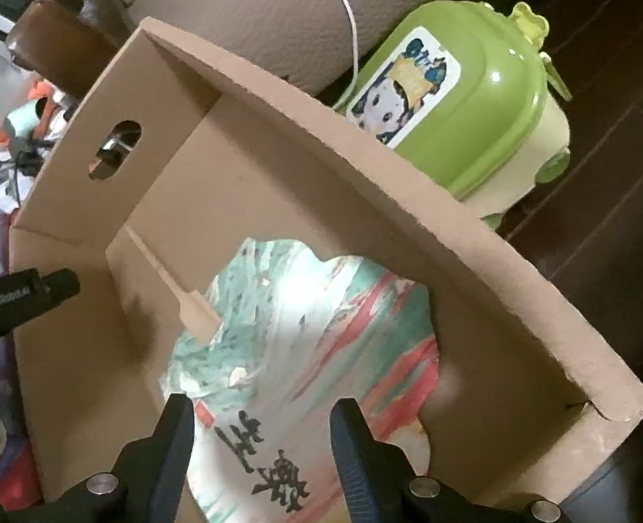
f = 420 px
| the spot at (x=112, y=522) camera distance (m) | 0.06 |
| the green lunch box at pixel (x=461, y=112) to the spot at (x=411, y=47) dist (m) | 0.11 |
| the green lunch box at pixel (x=461, y=112)/the spot at (x=591, y=94) farther from lens | spot at (x=591, y=94) |
| camera distance difference the spot at (x=567, y=263) vs the spot at (x=411, y=47) (m) | 0.15 |
